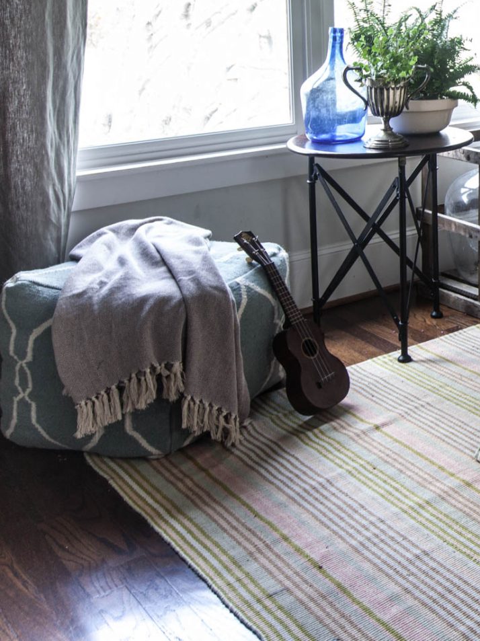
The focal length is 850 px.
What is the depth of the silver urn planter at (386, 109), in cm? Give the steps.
Edges: (342, 79), (428, 79)
Physical span ≈ 24.8 cm
Apparent span = 428 - 342 = 86 px
Depth = focal length × physical span / apparent span = 850 × 24.8 / 86 = 245.1 cm
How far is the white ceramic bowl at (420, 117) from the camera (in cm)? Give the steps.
Edges: (391, 120), (451, 118)
Physical span ≈ 18.8 cm
Apparent span = √((451 - 391)² + (120 - 118)²) = 60 px
Depth = focal length × physical span / apparent span = 850 × 18.8 / 60 = 266.3 cm
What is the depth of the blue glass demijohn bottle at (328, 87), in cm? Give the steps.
Edges: (330, 27), (345, 143)
Physical span ≈ 34.9 cm
Apparent span = √((345 - 330)² + (143 - 27)²) = 117 px
Depth = focal length × physical span / apparent span = 850 × 34.9 / 117 = 253.5 cm
